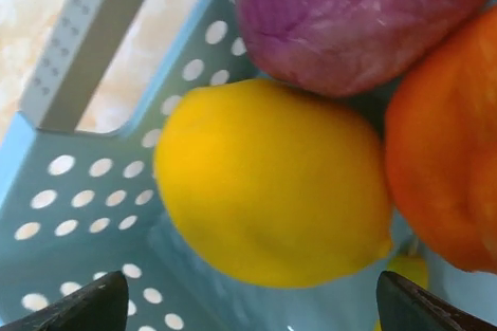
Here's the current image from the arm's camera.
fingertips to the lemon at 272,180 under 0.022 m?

no

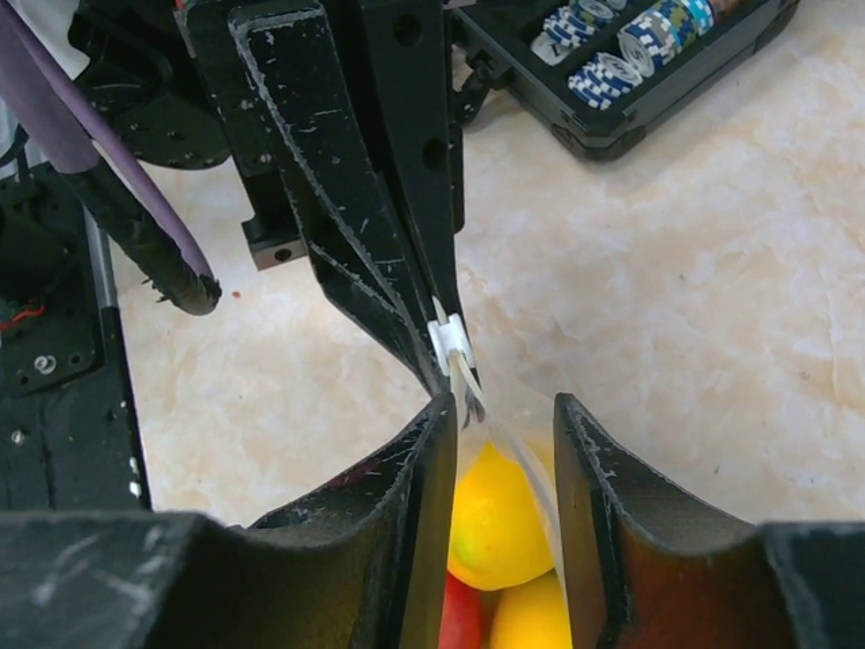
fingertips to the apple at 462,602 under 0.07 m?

no

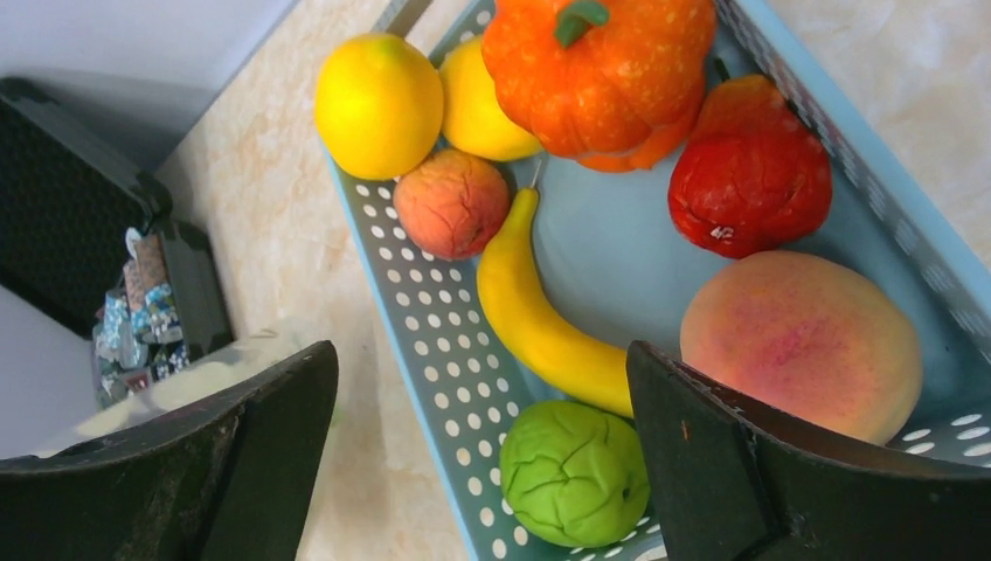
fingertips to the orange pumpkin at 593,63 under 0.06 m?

no

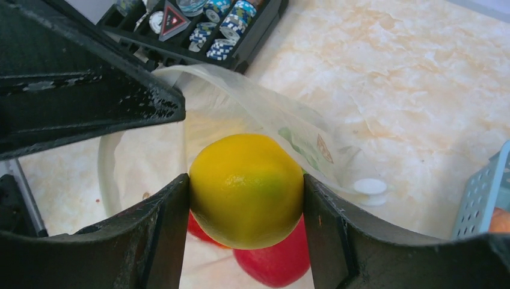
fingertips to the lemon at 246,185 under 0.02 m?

no

